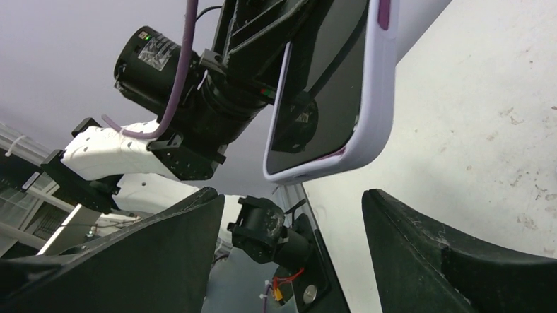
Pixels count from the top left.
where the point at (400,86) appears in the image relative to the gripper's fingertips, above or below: Above
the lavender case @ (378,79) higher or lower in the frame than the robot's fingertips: Higher
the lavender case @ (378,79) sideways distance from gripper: Right by 3.0 cm
